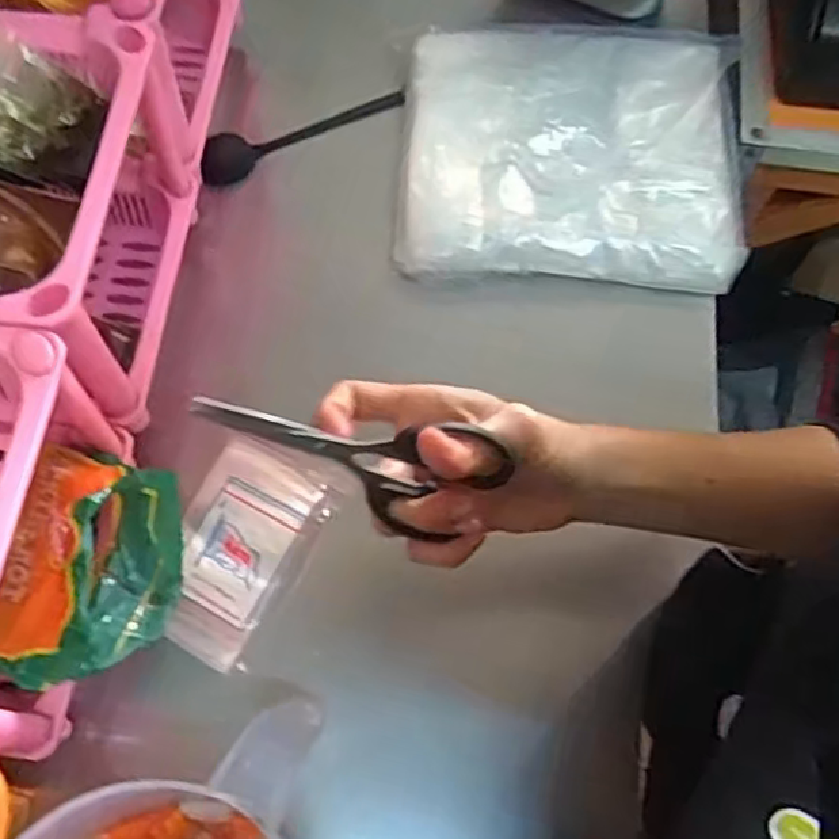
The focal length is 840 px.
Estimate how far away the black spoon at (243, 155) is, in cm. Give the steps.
Opposite edges: (202, 156), (402, 106)
Physical size across the line of sight ≈ 17.0 cm
Size in the image = √((402 − 202)² + (156 − 106)²) = 206 px
Distance = focal length × physical size / size in the image = 840 × 17.0 / 206 = 69.3 cm
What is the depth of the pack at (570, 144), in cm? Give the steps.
Opposite edges: (401, 160), (738, 160)
Physical size across the line of sight ≈ 26.6 cm
Size in the image = 738 − 401 = 337 px
Distance = focal length × physical size / size in the image = 840 × 26.6 / 337 = 66.3 cm
